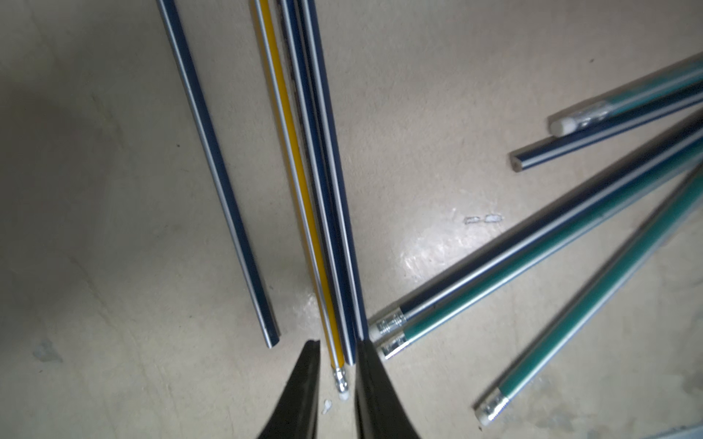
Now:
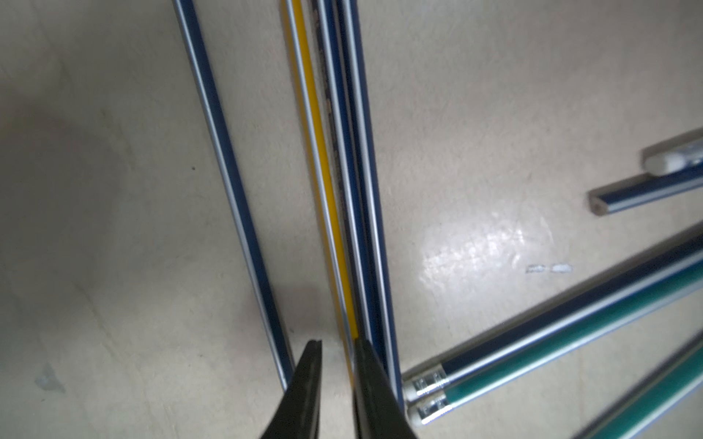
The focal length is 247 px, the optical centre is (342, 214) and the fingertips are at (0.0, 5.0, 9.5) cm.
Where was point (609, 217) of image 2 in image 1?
[526, 173]
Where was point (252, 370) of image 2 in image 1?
[237, 325]
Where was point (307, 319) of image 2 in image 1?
[284, 276]
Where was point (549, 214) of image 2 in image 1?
[480, 173]
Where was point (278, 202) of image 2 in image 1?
[255, 172]
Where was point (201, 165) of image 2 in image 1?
[185, 142]
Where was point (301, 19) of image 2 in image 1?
[268, 12]
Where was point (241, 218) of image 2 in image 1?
[222, 187]
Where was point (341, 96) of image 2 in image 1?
[304, 78]
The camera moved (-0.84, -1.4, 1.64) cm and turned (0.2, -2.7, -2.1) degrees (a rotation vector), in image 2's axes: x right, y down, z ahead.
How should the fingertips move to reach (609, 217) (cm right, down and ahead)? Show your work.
Same point in image 1: (526, 173)
Lens distortion: small
Without the rotation = (526, 173) rotated by (-0.2, 2.7, 2.1) degrees = (546, 180)
Disparity in x = 546 - 609 = -63 px
Pixels from centre = 546 - 342 = 204 px
Depth = (focal length * move right - pixels from centre * move ahead) / disparity = (247 * (-0.84) - 204 * 1.64) / (-63) = (-207.48 - 334.56) / (-63) = -542.04 / (-63) = 8.6 cm
Right of the camera = (x - centre x) * depth / focal length = (609 - 342) * 8.6 / 247 = 9.3 cm
Down from the camera = (y - centre y) * depth / focal length = (217 - 214) * 8.6 / 247 = 0.1 cm
From the fingertips = (right, down, depth) - fingertips = (9.3, 0.1, 8.6) - (0.0, 5.0, 9.5) = (9.3, -4.9, -0.9) cm
Between the fingers? no
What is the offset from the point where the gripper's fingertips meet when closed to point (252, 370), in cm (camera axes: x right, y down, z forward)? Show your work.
Same point in image 1: (237, 325)
Lens distortion: small
Without the rotation = (237, 325) rotated by (-0.2, 2.7, 2.1) degrees = (246, 320)
Disparity in y = 320 - 370 = -50 px
Pixels from centre = 320 - 214 = 106 px
Depth = (focal length * move down - pixels from centre * move ahead) / disparity = (247 * (-1.4) - 106 * 1.64) / (-50) = (-345.8 - 173.84) / (-50) = -519.64 / (-50) = 10.4 cm
Right of the camera ~ -3.8 cm
Down from the camera ~ 6.2 cm
From the fingertips = (right, down, depth) - fingertips = (-3.8, 6.2, 10.4) - (0.0, 5.0, 9.5) = (-3.8, 1.2, 0.9) cm
Between the fingers? maybe
